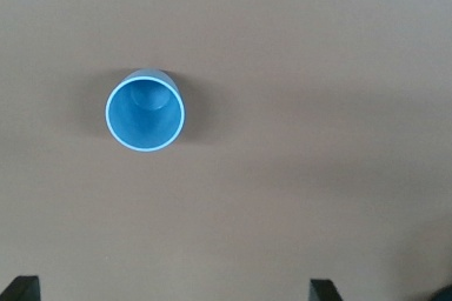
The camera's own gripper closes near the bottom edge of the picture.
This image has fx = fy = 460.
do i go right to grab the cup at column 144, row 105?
No.
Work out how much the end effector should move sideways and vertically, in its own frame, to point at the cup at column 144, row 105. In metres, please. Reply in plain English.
The in-plane displacement from the gripper axis to the cup at column 144, row 105 amounts to 0.065 metres left and 0.037 metres up.
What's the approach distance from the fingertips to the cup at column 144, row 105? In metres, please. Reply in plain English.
For the fingertips to be even with the cup at column 144, row 105, the arm must advance 0.401 metres.
